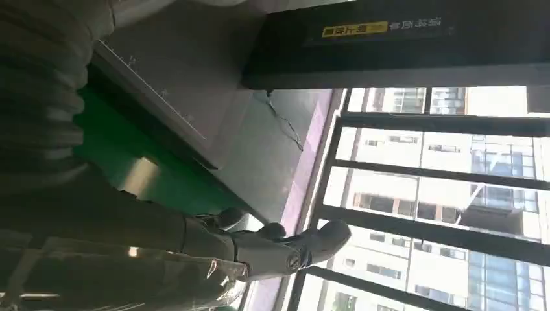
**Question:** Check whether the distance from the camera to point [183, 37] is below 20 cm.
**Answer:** no

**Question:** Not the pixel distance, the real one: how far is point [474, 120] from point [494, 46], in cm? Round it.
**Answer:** 195 cm

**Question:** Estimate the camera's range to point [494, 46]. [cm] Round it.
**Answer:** 30 cm

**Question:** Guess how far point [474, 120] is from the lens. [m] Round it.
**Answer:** 1.89 m

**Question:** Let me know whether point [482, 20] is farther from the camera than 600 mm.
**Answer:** no

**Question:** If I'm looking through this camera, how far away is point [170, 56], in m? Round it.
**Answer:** 0.31 m

